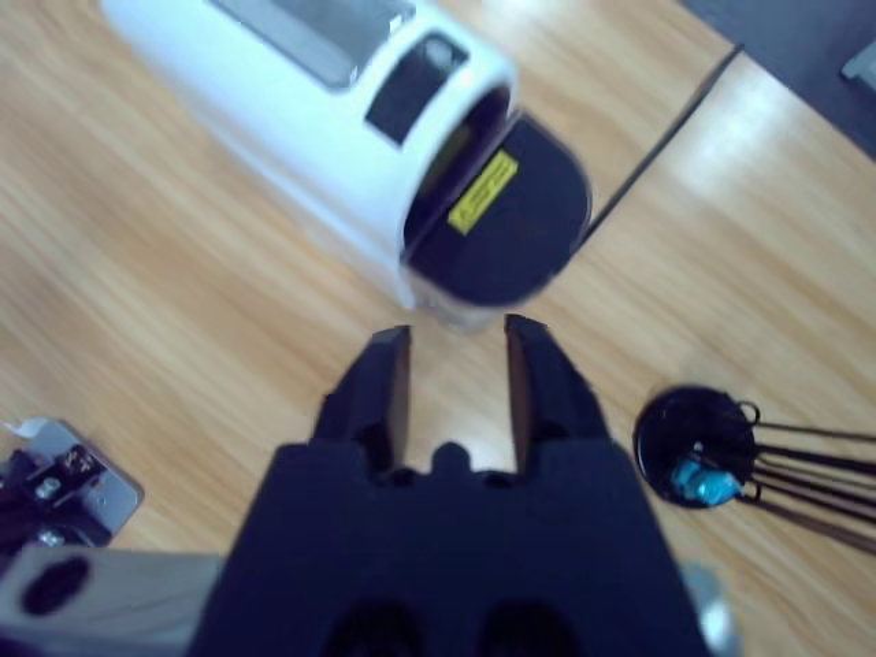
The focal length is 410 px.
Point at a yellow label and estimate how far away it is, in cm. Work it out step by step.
Location: (494, 178)
Endpoints: (455, 228), (511, 157)
Size in pixels = √((511 − 455)² + (228 − 157)²) = 90 px
True size ≈ 4.9 cm
Distance from the camera = focal length × true size ÷ size in pixels = 410 × 4.9 ÷ 90 = 22.3 cm
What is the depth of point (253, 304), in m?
0.371
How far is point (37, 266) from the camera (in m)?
0.367
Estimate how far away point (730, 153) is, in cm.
39.5
